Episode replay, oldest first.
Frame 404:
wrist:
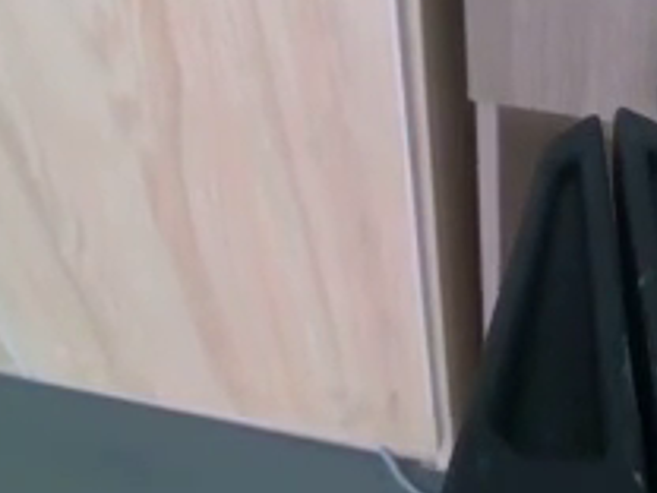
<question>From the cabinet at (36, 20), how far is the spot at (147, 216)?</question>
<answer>193 millimetres</answer>
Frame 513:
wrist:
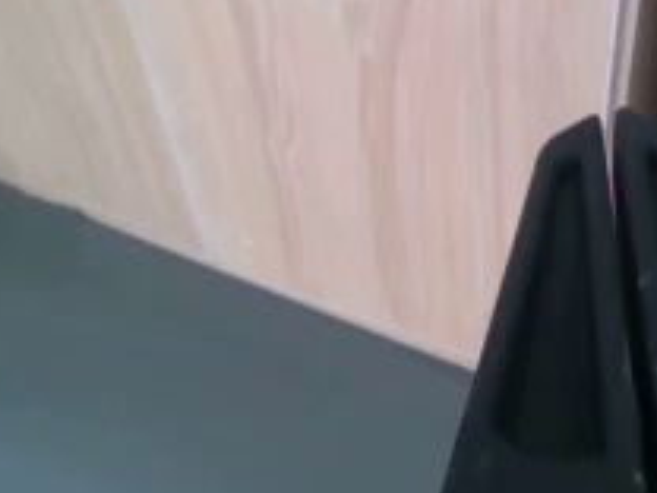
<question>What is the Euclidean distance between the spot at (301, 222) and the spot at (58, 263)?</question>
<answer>399 millimetres</answer>
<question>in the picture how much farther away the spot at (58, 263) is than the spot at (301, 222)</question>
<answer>267 millimetres</answer>
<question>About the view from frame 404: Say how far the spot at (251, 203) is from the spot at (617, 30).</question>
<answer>322 millimetres</answer>
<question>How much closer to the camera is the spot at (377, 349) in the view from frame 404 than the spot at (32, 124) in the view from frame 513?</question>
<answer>255 millimetres</answer>
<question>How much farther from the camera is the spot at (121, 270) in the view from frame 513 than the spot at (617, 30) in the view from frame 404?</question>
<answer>702 millimetres</answer>
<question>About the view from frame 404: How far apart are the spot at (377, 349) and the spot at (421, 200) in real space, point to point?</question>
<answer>205 millimetres</answer>
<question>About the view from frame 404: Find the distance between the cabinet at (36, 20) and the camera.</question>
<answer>709 millimetres</answer>
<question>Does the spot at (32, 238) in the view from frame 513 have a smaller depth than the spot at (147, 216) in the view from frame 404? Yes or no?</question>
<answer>no</answer>
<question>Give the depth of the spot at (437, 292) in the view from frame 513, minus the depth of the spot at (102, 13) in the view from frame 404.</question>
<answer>331 millimetres</answer>
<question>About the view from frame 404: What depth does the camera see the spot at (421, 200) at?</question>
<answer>743 millimetres</answer>
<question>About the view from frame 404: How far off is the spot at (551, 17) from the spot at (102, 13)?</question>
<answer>290 millimetres</answer>
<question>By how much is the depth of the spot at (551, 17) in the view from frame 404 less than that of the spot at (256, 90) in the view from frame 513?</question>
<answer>320 millimetres</answer>
